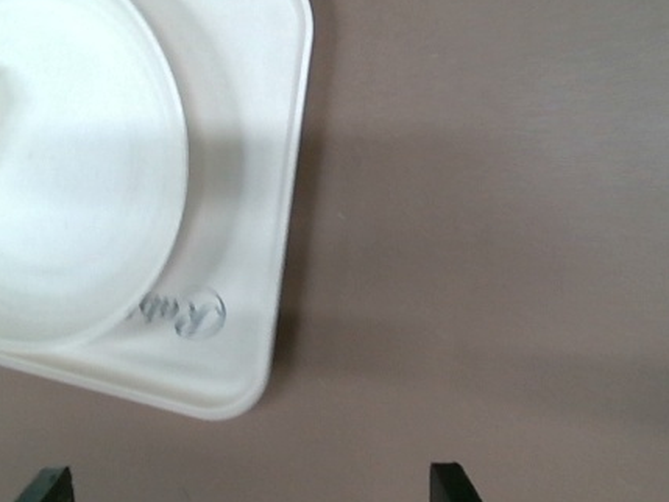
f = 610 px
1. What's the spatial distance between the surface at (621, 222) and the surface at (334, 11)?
0.15 metres.
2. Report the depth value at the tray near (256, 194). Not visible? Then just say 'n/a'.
0.28 metres.
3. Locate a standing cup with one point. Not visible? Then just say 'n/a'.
n/a
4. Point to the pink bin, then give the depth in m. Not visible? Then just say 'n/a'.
n/a
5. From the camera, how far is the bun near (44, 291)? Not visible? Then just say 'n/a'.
n/a
